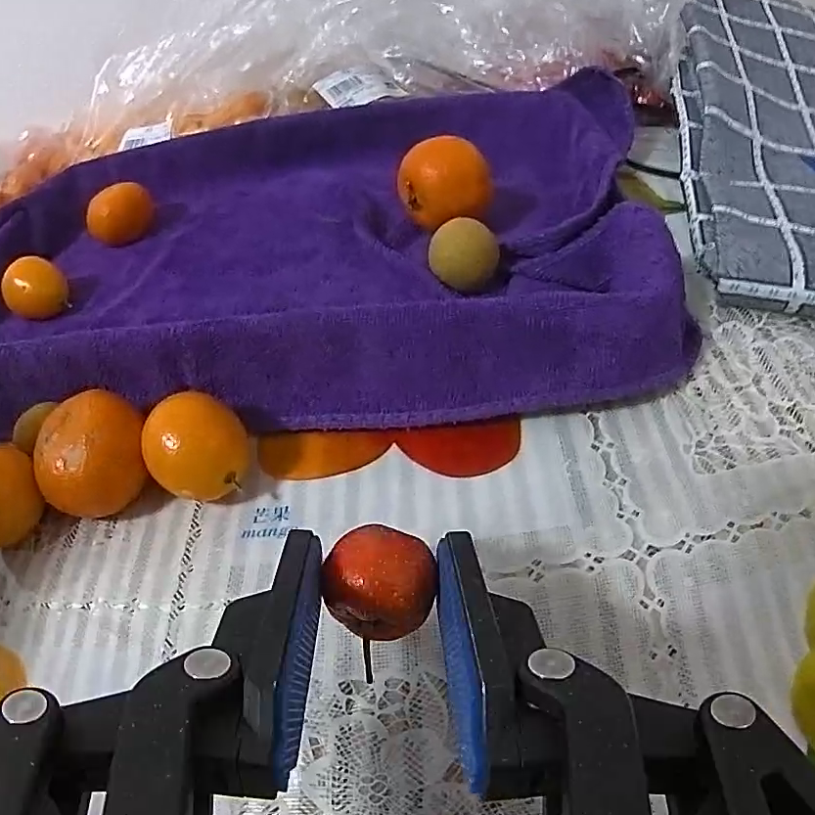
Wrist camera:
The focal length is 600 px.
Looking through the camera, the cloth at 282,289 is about 247 mm away.
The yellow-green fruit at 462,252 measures 26 mm across.
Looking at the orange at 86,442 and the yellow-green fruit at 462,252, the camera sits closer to the orange.
